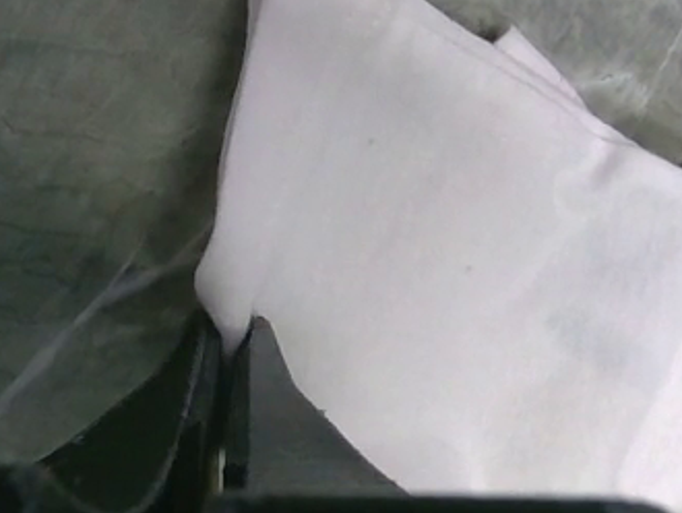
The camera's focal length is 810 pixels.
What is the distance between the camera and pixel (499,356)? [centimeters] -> 19.1 centimeters
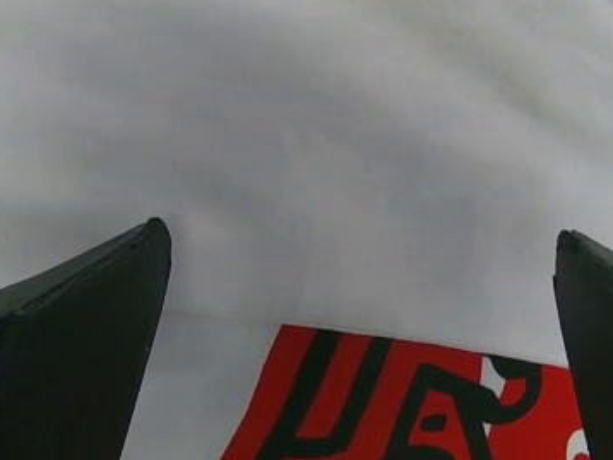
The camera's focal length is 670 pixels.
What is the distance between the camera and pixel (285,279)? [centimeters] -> 18.7 centimeters
